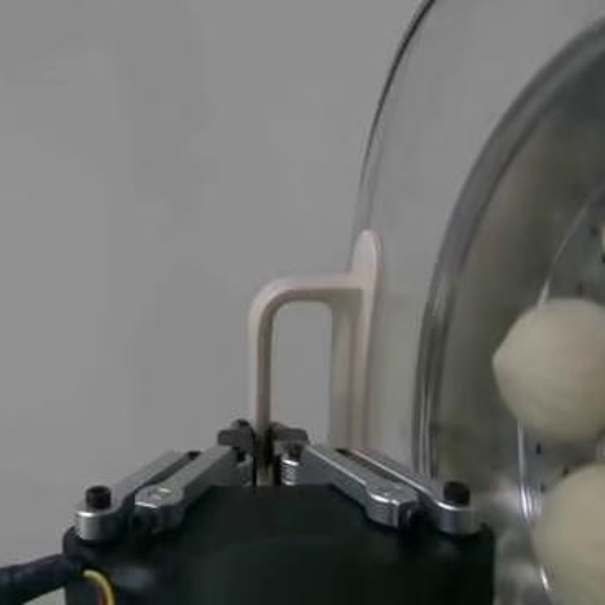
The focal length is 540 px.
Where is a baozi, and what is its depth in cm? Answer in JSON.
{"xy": [559, 365], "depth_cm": 27.9}
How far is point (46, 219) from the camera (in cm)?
55.1
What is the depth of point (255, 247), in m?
0.540
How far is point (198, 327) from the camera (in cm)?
55.5
